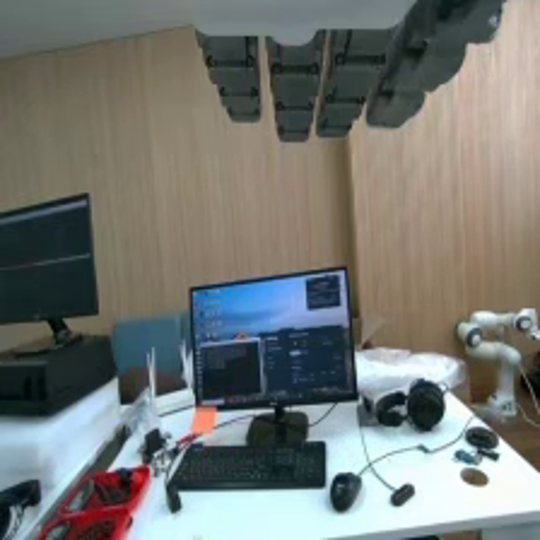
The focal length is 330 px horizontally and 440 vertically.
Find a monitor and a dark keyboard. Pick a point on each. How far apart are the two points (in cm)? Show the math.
Monitor: pixel (278, 341), depth ≈ 108.9 cm
Dark keyboard: pixel (295, 466), depth ≈ 91.3 cm
Difference in the image plane ≈ 23.8 cm
Depth difference = 108.9 - 91.3 = 17.6 cm
Total distance = √(difference in the image plane² + depth difference²) = √(23.8² + 17.6²) = 29.6 cm
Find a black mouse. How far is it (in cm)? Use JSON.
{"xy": [345, 485], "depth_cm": 79.3}
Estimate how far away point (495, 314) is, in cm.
245.4
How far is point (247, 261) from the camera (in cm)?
288.7
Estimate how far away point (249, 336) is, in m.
1.107
